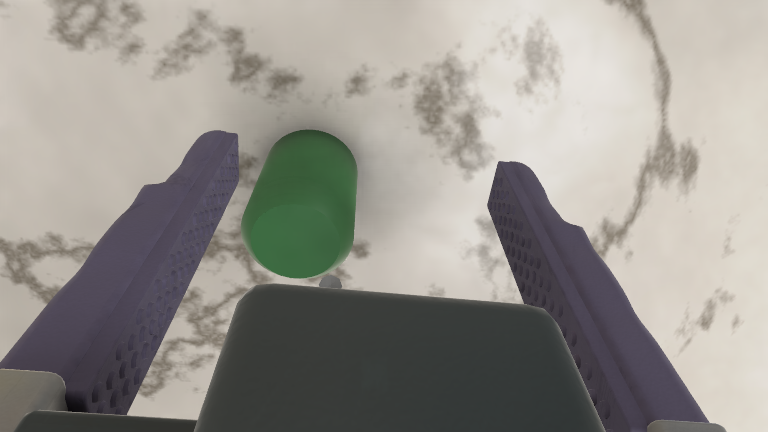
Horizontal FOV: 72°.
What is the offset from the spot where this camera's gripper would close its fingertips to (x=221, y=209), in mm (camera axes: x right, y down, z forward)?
(-39, 13, -23)

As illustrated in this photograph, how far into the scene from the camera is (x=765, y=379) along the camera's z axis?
33.2 centimetres

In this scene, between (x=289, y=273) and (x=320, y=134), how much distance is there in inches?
2.64

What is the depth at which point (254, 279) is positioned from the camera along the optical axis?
285mm

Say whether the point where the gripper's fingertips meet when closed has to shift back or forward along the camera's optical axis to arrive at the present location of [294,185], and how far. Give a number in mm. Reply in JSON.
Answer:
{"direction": "forward", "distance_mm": 27}

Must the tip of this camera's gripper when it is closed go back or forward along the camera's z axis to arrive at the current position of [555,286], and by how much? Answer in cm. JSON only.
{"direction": "back", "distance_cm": 5.4}

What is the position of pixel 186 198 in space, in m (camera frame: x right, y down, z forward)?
(-0.046, -0.004, 0.124)

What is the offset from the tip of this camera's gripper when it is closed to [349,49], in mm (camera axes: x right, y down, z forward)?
(-9, -56, 55)

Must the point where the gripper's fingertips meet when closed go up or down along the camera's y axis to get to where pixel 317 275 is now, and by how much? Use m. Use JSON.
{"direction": "down", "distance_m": 0.038}

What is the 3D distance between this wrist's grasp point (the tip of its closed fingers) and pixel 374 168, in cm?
8.4

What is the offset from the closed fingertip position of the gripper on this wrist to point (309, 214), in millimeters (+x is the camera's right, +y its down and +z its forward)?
(-22, 14, 27)

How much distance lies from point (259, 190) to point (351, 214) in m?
0.036

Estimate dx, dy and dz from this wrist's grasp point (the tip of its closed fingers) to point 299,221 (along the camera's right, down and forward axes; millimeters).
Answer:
(-26, 16, 28)

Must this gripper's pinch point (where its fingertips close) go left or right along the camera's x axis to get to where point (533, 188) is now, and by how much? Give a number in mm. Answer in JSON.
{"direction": "right", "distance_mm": 48}

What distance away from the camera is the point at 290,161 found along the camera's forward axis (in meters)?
0.212

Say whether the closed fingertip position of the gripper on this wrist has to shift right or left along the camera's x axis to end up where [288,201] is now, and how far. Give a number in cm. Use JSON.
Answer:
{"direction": "left", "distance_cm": 3.0}

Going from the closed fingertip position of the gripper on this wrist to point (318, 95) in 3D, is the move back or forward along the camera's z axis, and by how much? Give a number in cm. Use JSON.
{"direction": "forward", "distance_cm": 6.5}

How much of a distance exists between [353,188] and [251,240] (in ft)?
0.163

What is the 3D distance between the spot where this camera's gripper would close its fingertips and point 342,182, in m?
0.047

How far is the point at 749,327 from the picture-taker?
12.16 inches
